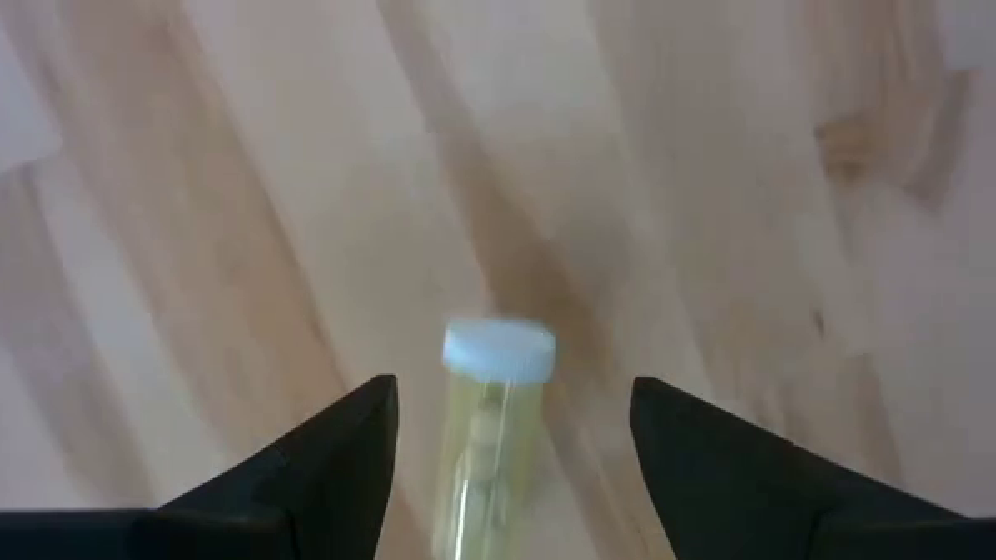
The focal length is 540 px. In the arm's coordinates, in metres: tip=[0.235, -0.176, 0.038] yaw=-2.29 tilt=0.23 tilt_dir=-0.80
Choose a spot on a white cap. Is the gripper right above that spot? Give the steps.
White cap: at (500, 350)
Where the gripper would land: (507, 370)
Gap right in the picture ≈ -0.002 m
Gap up in the picture ≈ 0.005 m
Picture right, in the arm's axes = (cos(yaw), sin(yaw)) = (cos(-2.29), sin(-2.29)) = (-0.659, -0.752)
Picture up, in the arm's axes = (-sin(yaw), cos(yaw)) = (0.752, -0.659)
Move = gap right * picture right + gap up * picture up = -0.002 * (-0.659, -0.752) + 0.005 * (0.752, -0.659) = (0.005, -0.002) m
New position = tip + move = (0.235, -0.176) + (0.005, -0.002) = (0.240, -0.178) m
Distance to move = sqrt(0.005^2 + (-0.002)^2) = 0.005 m
Lined up (within 0.02 m)? 0.005 < 0.02, so yes
